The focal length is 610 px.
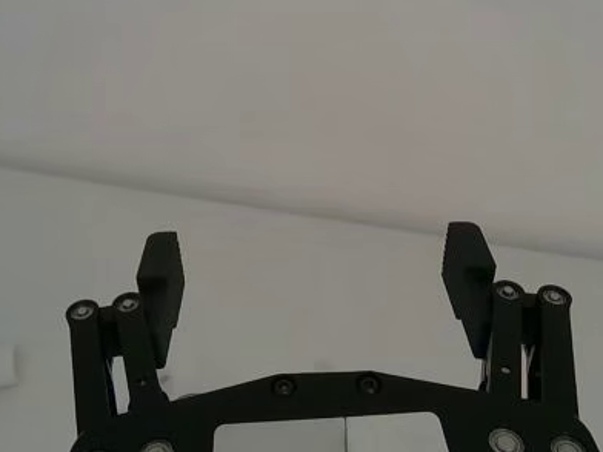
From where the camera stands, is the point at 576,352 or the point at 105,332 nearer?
the point at 105,332

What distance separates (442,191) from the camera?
0.415 metres

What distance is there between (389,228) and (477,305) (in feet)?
0.938

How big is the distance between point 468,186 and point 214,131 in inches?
6.97

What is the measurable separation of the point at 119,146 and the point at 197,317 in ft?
0.525

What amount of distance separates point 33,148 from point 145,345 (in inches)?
14.08

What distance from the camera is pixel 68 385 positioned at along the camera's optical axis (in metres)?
0.300

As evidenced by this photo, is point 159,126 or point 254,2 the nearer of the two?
point 254,2

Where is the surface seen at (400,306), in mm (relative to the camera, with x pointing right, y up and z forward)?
(58, -47, 358)

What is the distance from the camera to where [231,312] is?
0.345 metres

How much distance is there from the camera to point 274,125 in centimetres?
40.4

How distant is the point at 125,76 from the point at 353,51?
0.154 meters

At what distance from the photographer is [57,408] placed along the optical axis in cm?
29.0

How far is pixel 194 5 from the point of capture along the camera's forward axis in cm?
36.1

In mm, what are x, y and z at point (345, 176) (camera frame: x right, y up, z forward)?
(30, 35, 419)

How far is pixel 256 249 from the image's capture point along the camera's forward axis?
38.9 centimetres

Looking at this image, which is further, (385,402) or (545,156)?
(545,156)

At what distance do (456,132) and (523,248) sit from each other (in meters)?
0.101

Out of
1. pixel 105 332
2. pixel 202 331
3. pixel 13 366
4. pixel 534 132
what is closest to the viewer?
pixel 105 332

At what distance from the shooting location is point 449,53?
1.171ft

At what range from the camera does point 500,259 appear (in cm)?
40.1

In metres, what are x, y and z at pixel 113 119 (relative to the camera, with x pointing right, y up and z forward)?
(-0.133, 0.076, 0.420)

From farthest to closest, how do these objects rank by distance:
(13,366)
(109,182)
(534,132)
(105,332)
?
1. (109,182)
2. (534,132)
3. (13,366)
4. (105,332)
